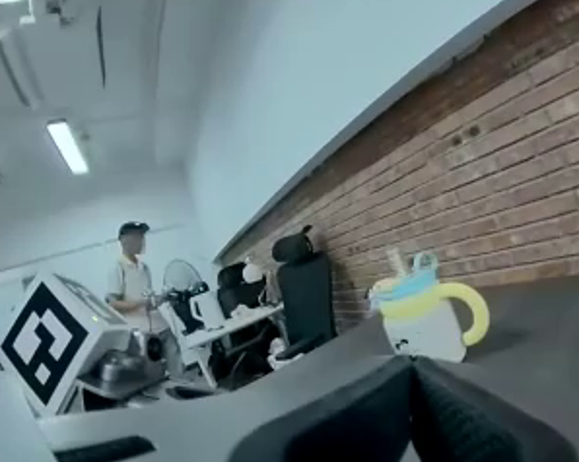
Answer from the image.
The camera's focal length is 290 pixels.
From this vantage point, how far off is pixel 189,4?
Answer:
I'd say 2.05 meters.
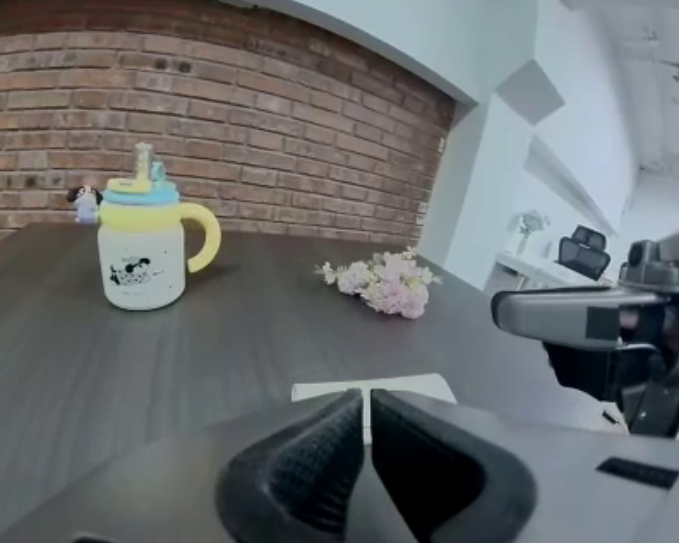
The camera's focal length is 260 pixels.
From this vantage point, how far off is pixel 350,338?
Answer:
I'd say 0.36 meters.
